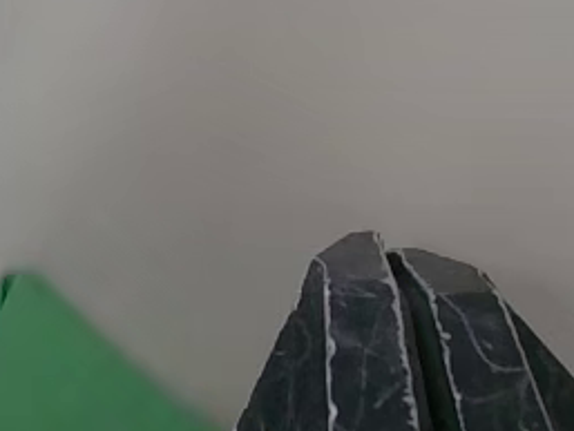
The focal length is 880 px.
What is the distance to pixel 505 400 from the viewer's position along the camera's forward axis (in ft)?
0.219

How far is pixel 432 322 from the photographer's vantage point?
0.074 m

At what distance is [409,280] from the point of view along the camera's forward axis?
0.081 metres

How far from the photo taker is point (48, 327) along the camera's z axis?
0.140 metres

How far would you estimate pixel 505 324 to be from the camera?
7.4 cm

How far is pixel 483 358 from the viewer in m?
0.070

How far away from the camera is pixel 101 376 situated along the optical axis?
13.0 centimetres

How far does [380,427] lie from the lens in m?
0.063

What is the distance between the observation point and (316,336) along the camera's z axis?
0.073 m
